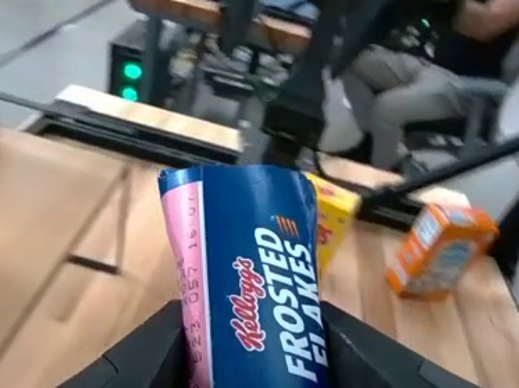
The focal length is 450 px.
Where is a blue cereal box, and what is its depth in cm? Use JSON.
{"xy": [240, 210], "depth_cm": 10.0}
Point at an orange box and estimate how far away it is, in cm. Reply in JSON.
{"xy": [452, 234], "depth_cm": 51.5}
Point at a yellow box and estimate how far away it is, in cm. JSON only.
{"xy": [338, 200], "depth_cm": 49.4}
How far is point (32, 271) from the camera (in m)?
0.302
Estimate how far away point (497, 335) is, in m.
0.567
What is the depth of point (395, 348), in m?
0.078
